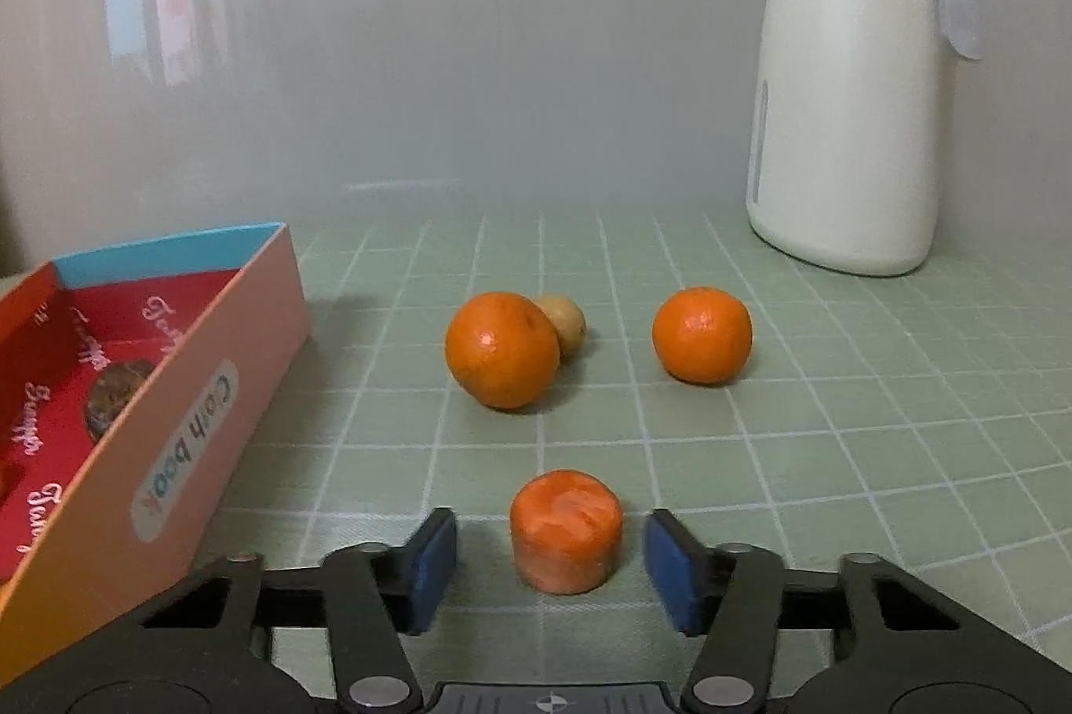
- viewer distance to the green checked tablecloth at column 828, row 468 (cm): 18.6
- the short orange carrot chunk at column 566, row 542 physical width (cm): 2.9
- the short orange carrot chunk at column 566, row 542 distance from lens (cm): 14.1
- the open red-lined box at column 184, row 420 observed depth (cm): 15.3
